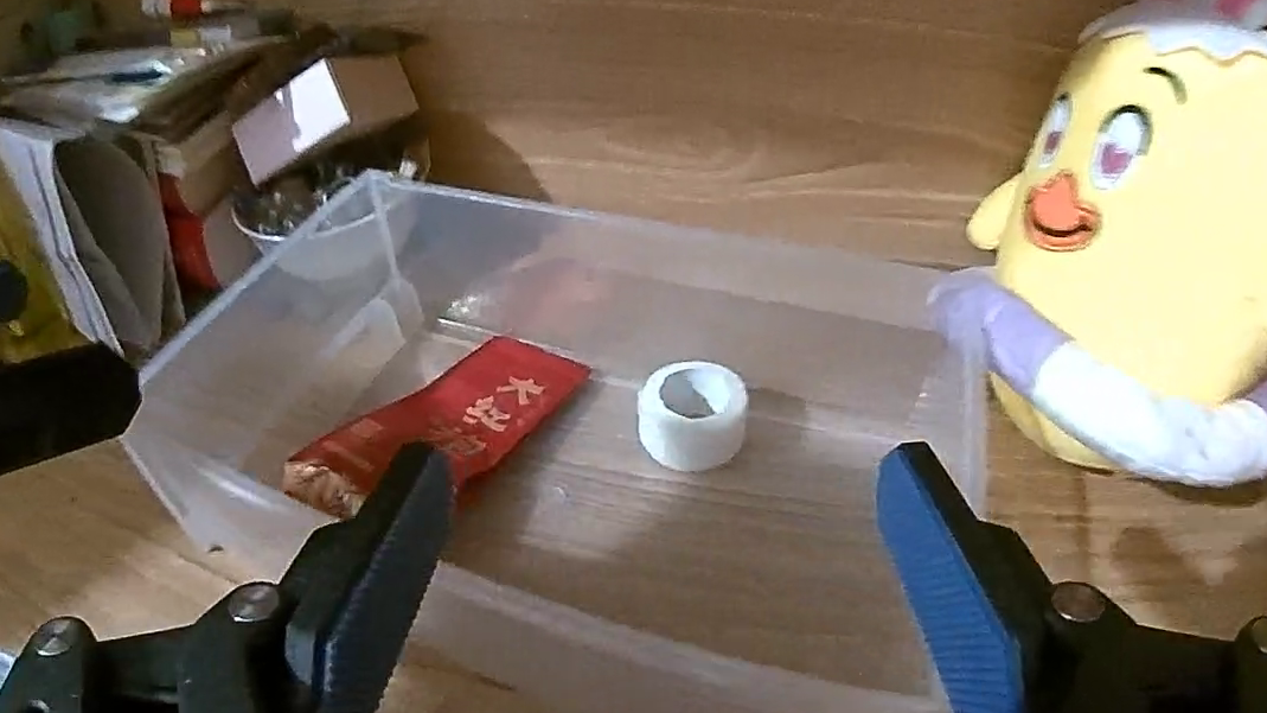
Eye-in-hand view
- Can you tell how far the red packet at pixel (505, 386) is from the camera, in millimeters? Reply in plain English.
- The distance between the lens and the red packet at pixel (505, 386) is 298 millimeters.
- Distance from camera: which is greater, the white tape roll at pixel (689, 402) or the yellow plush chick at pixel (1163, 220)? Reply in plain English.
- Out of the white tape roll at pixel (689, 402) and the yellow plush chick at pixel (1163, 220), the one further from the camera is the white tape roll.
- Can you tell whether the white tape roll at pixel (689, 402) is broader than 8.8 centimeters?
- no
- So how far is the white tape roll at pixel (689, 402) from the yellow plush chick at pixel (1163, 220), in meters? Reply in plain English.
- The real-world distance between the white tape roll at pixel (689, 402) and the yellow plush chick at pixel (1163, 220) is approximately 0.185 meters.
